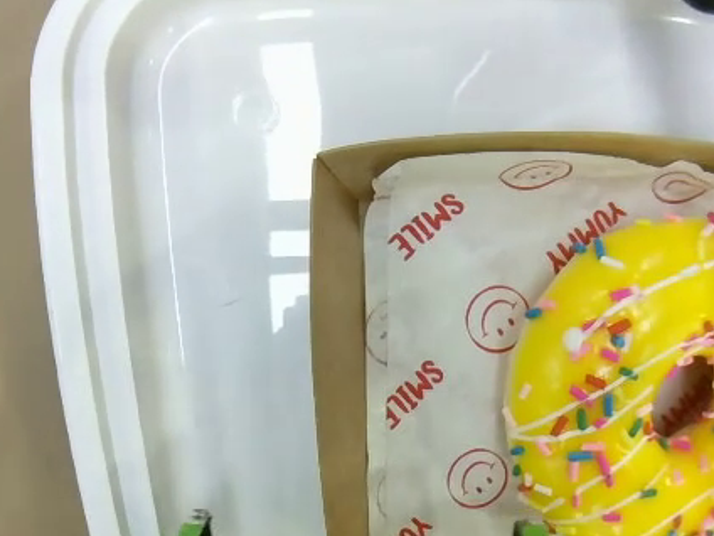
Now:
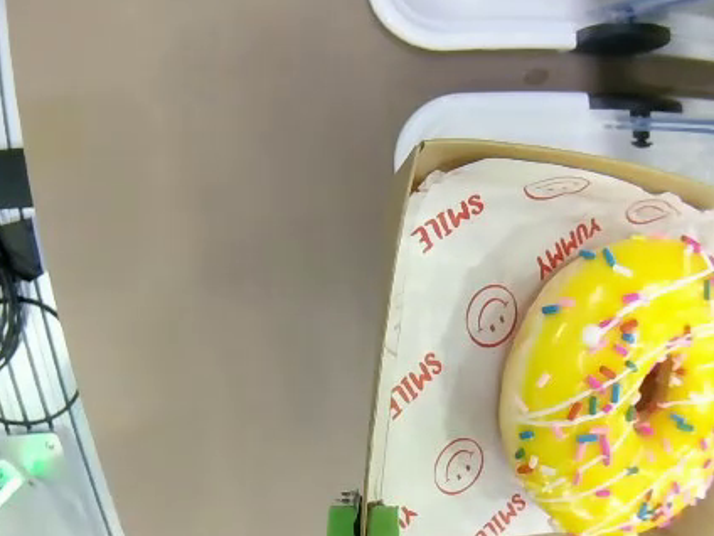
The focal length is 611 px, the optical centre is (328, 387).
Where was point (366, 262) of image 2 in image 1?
[27, 340]
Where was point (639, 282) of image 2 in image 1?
moved
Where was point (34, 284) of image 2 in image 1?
out of view
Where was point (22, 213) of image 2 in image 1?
out of view
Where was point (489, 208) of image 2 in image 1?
moved
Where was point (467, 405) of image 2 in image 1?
moved
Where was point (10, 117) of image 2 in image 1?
out of view
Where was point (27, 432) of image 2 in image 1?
out of view
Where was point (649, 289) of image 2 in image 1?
moved
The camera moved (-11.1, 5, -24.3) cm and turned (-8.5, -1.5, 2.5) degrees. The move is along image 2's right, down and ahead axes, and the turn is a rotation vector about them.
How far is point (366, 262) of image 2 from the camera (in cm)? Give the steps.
Match in image 1: (27, 340)
Lens distortion: too large to triangulate
Estimated depth: about 40.6 cm
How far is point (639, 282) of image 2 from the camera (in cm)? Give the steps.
Match in image 1: it moved, so can't triangulate
Estimated depth: about 13.8 cm
